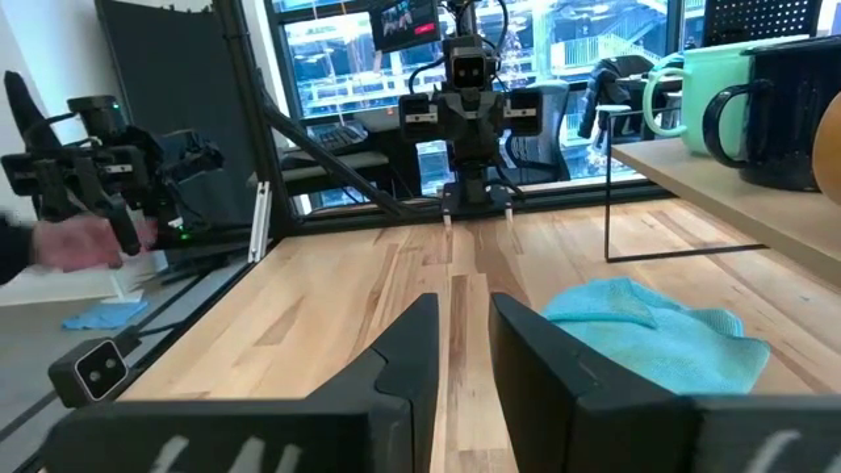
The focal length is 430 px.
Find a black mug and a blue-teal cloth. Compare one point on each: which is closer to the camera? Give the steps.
Black mug: at (793, 87), depth ≈ 27.5 cm
Blue-teal cloth: at (678, 343), depth ≈ 32.5 cm
Comparison: 27.5 < 32.5
Closer to the camera: black mug
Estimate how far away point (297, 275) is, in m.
0.631
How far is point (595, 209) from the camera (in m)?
0.731
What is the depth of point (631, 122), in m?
3.180
